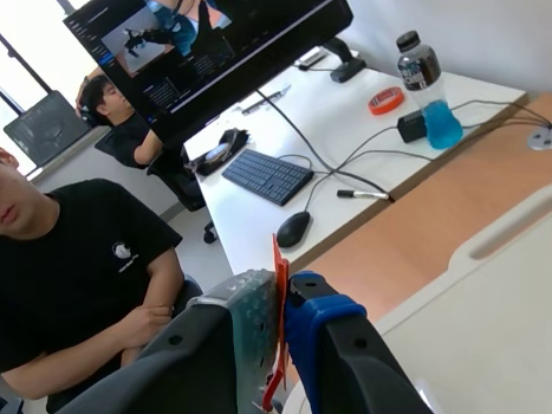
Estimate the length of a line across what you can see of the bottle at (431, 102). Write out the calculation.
Actual size: about 22.5 cm
Endpoints: (406, 32), (448, 147)
Size in the image = sqrt((448 - 406)^2 + (147 - 32)^2) = 122 px
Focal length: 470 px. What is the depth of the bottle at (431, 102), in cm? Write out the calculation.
Depth = focal length * actual size / size in the image = 470 * 22.5 / 122 = 86.7 cm
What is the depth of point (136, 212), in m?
1.189
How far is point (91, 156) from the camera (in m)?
2.928
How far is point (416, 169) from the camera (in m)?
0.907
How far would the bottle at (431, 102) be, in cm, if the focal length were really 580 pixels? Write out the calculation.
Depth = focal length * actual size / size in the image = 580 * 22.5 / 122 = 107.0 cm
